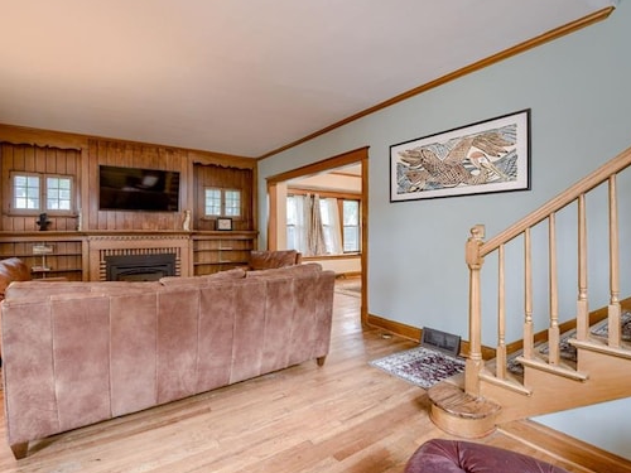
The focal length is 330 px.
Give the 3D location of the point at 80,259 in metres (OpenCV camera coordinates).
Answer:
(-3.76, 0.36, 4.80)

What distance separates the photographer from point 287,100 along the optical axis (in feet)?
12.1

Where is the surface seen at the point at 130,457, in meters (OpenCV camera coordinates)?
(-0.98, 1.16, 1.62)

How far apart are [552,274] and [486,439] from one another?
3.31ft

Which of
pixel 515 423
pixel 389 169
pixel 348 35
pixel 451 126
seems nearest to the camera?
pixel 515 423

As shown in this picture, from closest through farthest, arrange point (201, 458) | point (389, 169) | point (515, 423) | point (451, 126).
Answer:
point (201, 458) → point (515, 423) → point (451, 126) → point (389, 169)

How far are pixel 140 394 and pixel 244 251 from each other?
4782 millimetres

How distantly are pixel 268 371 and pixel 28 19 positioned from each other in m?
3.05

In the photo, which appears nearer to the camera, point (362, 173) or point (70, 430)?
point (70, 430)

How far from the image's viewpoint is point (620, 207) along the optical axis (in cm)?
237

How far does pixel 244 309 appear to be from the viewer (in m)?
2.25

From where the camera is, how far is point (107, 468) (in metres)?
1.53

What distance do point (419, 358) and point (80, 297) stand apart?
9.07ft

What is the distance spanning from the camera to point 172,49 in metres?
2.53

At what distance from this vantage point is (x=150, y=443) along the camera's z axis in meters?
1.74

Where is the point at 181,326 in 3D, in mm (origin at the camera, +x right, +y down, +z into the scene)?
(-855, 564, 1972)

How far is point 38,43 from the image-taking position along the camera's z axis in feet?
7.64

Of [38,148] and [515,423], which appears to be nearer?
[515,423]

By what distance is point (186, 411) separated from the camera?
2.07 meters

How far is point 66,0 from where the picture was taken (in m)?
1.92

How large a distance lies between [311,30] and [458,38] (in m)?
1.16

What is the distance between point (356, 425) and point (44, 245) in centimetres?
510

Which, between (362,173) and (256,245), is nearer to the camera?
(362,173)
